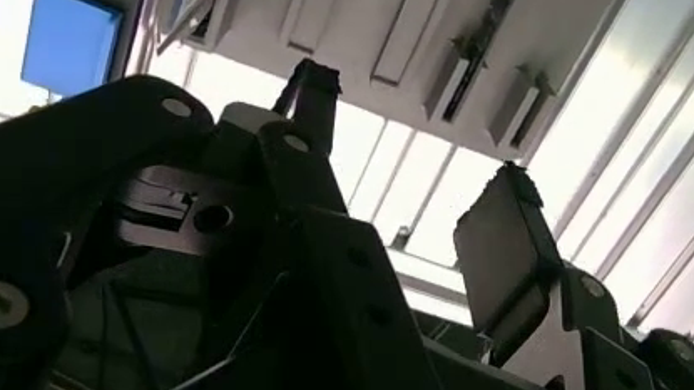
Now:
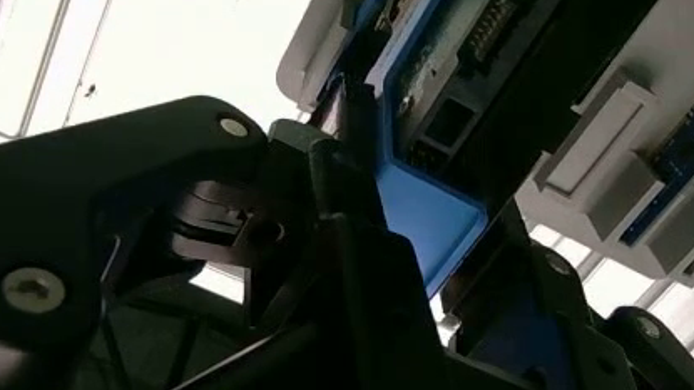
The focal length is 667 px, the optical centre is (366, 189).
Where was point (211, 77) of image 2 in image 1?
hidden
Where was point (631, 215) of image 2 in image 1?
[446, 93]
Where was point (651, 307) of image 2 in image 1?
hidden
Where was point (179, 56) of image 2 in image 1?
hidden
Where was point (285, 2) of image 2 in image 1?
out of view
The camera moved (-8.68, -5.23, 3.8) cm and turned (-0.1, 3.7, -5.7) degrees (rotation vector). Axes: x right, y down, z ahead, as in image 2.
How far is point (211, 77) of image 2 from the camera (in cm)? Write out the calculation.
Match in image 1: hidden, so can't triangulate
Depth ≈ 27.4 cm
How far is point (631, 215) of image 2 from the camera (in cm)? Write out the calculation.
Match in image 1: (446, 93)
Lens distortion: small
With the camera's turn undone = (446, 93) rotated by (0.1, -3.7, 5.7) degrees = (412, 99)
Shift in x = 412 - 631 = -219 px
Pixels from centre = 412 - 366 = 46 px
Depth = (focal length · move right - pixels from centre · move ahead) / shift = (667 · (-8.68) - 46 · 3.8) / (-219) = (-5789.56 - 174.8) / (-219) = -5964.36 / (-219) = 27.2 cm
